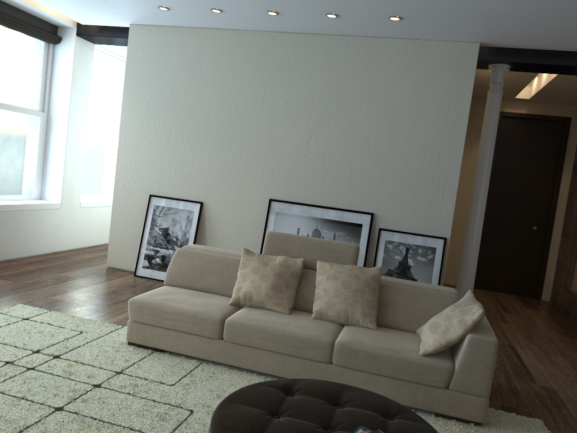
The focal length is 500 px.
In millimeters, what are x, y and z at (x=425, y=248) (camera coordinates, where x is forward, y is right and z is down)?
(5241, 1439, 334)

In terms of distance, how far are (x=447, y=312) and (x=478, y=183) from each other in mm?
2592

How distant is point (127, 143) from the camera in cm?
613

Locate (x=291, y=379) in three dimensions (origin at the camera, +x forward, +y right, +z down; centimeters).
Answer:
(267, 2, 87)

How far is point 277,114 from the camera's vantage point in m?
5.63

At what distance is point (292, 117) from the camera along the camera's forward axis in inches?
220

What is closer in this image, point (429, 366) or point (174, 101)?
point (429, 366)

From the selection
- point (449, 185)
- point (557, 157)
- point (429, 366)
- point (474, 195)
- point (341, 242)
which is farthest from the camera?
point (557, 157)

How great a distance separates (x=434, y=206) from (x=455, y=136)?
75 centimetres

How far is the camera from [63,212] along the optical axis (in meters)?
6.83

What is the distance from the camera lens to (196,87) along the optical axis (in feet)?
19.2

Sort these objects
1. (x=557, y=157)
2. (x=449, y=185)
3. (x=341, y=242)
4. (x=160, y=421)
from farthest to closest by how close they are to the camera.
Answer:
(x=557, y=157)
(x=449, y=185)
(x=341, y=242)
(x=160, y=421)

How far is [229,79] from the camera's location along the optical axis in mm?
5749

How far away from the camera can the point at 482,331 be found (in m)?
3.22

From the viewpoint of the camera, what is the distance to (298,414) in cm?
228

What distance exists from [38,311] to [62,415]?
1.86 m

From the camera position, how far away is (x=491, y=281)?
26.1 feet

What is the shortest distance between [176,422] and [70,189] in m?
5.03

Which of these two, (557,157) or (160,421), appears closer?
(160,421)

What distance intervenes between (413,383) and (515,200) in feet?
18.1

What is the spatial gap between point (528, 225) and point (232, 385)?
6189mm

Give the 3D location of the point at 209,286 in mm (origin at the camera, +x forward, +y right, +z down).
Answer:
(4098, -649, 571)

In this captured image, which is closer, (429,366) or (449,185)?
(429,366)
